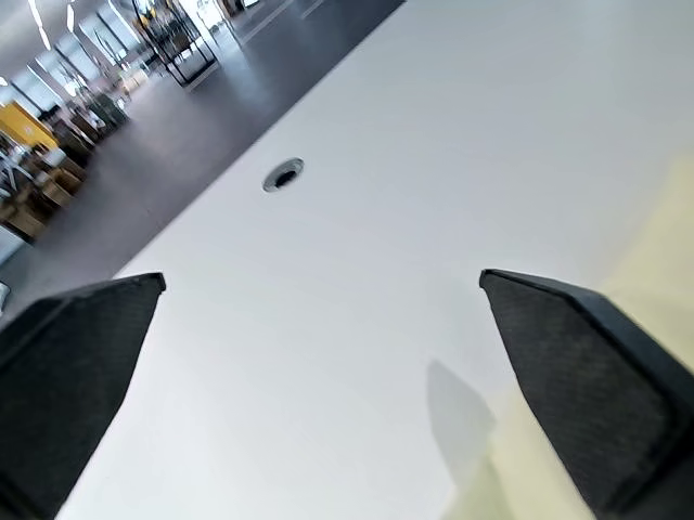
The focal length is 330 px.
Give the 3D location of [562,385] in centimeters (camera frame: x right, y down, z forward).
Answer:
(4.2, 2.2, 6.5)

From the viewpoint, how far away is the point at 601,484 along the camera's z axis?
5.4 cm

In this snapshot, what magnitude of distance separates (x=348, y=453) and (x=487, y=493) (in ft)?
0.227

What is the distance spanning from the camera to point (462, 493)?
0.142 metres

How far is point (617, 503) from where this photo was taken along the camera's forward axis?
0.050 metres

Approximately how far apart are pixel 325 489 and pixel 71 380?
5.77 inches

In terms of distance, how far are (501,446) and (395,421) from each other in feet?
0.168

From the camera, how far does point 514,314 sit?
8.2 cm

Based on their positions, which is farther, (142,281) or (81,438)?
(142,281)

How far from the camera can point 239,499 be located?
0.189 meters

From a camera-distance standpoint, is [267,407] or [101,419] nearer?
[101,419]

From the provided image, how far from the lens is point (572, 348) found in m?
0.061

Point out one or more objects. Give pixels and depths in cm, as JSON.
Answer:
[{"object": "yellow cloth", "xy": [650, 282], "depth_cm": 15.7}]

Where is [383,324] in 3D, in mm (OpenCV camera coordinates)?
(24, 32, 217)

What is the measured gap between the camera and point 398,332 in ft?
0.680

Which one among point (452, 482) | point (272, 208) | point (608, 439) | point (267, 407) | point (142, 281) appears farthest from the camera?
point (272, 208)

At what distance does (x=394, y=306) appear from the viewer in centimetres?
22.2

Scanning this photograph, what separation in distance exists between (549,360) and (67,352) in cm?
9.5
